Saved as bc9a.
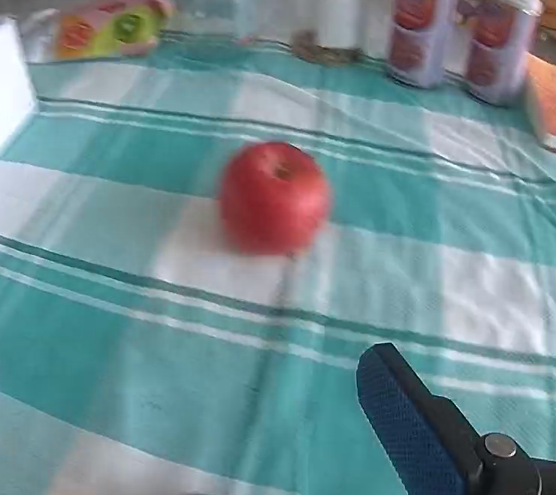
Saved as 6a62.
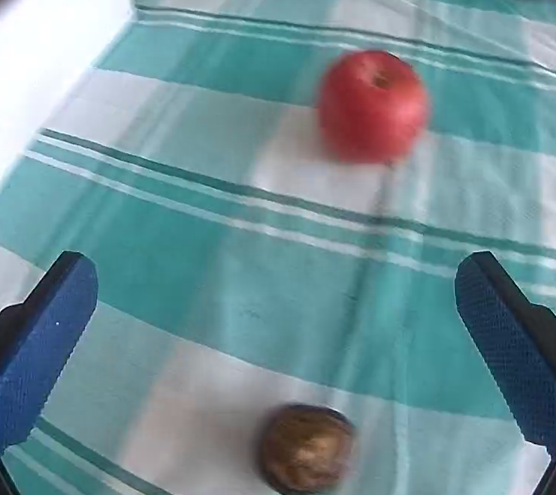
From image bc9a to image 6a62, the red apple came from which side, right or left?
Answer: left
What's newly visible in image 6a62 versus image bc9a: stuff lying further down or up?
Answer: down
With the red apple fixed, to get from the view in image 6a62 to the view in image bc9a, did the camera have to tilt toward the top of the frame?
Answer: yes
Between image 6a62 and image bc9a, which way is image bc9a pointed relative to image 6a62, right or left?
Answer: right
